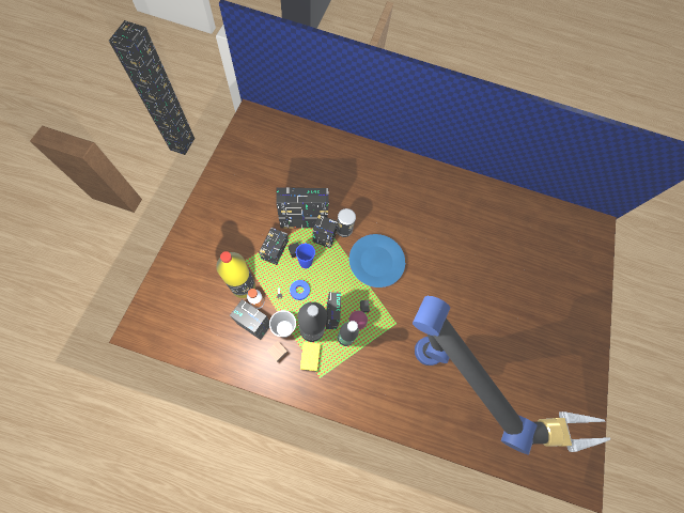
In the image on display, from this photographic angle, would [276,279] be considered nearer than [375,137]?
Yes

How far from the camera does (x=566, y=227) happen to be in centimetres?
156.9

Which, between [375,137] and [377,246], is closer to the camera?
[377,246]

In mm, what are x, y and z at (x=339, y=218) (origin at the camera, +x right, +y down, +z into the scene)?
(-10, -138, 1362)

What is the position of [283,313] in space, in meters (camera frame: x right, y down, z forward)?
(-0.198, 0.194, 1.267)

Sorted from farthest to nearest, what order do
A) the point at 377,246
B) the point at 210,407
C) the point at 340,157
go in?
the point at 210,407 → the point at 340,157 → the point at 377,246

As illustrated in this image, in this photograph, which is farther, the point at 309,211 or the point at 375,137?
the point at 375,137

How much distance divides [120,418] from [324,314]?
4.552ft

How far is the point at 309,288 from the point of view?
1.364 metres

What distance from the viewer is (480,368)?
1012 millimetres

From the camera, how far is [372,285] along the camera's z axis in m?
1.389

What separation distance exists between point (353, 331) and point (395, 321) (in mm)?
288

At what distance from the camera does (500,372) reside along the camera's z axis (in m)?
1.332

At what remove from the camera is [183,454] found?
5.828 ft

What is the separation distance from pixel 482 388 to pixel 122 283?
1.898 meters

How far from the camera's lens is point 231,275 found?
1.125m

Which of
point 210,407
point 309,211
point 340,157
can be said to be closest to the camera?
point 309,211

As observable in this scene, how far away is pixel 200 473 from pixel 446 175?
1773mm

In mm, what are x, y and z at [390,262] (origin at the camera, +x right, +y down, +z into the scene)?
(188, 23, 1442)

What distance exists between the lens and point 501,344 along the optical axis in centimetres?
136.8

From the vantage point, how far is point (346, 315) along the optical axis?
4.457ft

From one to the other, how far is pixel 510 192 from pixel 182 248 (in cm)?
136.2

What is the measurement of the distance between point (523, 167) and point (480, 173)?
17.3 centimetres
